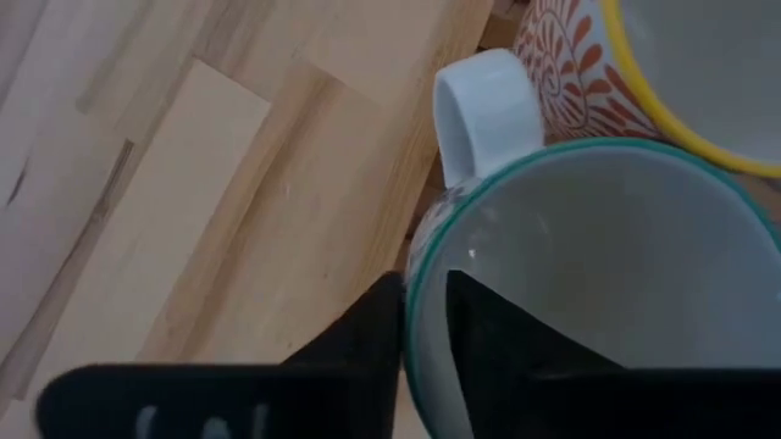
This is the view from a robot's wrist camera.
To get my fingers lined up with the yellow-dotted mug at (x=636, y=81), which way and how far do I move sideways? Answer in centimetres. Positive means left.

-3.8

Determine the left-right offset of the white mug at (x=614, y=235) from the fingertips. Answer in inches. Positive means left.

-2.0

